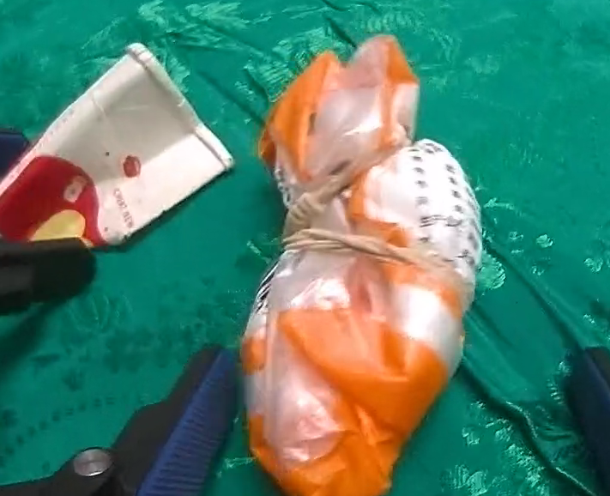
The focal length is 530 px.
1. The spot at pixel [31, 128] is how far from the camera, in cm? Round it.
Approx. 20 cm.
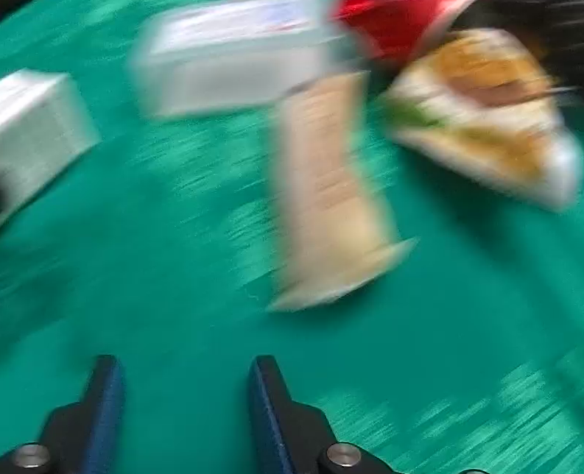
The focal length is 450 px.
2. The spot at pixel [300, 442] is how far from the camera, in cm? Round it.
Approx. 9 cm.
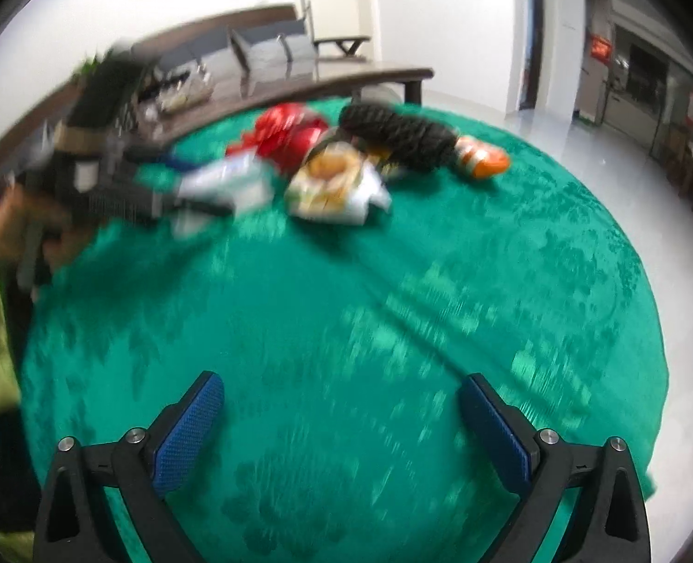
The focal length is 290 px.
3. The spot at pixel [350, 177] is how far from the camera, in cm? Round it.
Approx. 16 cm.
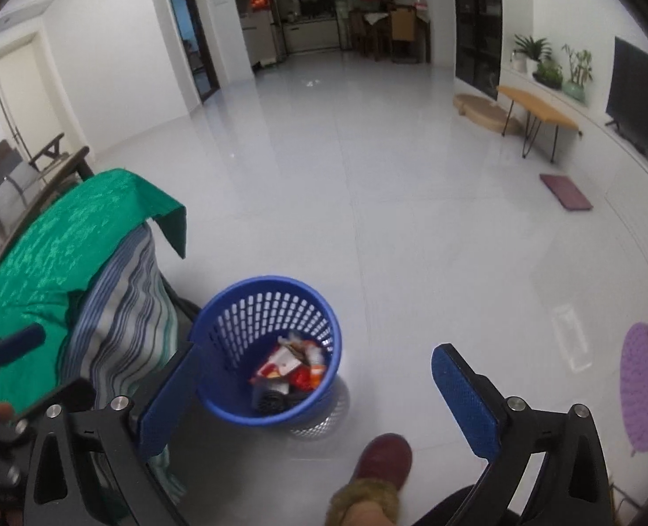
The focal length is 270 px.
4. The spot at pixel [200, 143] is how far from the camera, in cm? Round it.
Approx. 155 cm.
